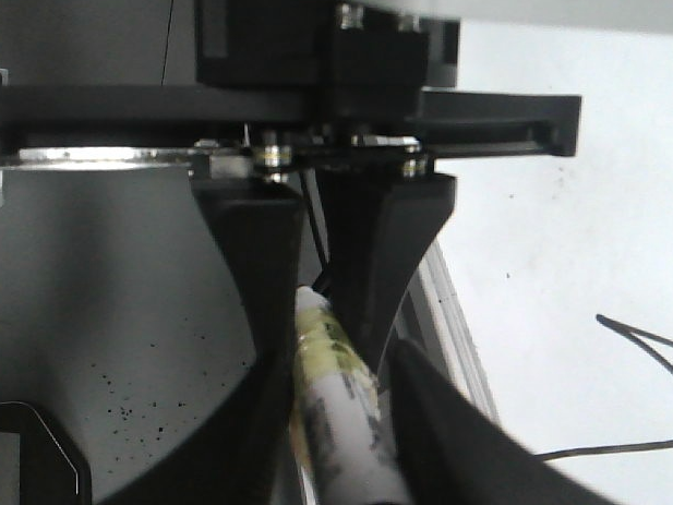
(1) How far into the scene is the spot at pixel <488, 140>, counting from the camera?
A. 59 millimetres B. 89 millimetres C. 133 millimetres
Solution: C
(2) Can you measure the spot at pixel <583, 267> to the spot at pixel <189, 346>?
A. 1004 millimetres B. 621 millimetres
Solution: A
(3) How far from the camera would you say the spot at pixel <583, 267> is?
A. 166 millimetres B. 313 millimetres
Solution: B
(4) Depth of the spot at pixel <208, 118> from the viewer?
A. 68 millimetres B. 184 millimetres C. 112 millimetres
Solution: C
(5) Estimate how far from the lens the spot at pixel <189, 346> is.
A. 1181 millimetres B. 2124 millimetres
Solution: A
